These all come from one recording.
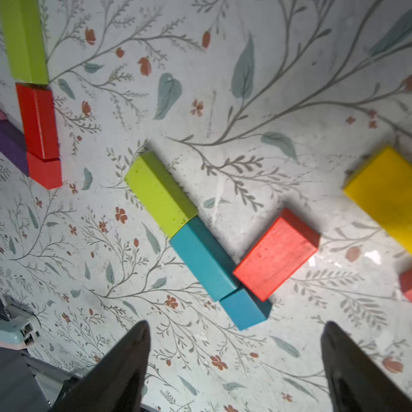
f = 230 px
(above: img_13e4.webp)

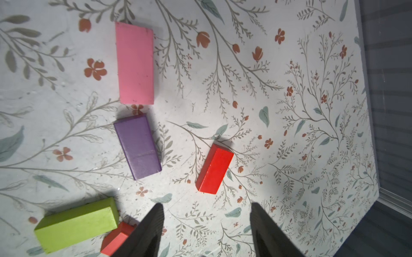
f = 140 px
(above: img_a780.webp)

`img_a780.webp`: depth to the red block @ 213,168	18.5 centimeters
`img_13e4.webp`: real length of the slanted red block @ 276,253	6.1 centimeters
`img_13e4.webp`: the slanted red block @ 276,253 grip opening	3.0 centimeters
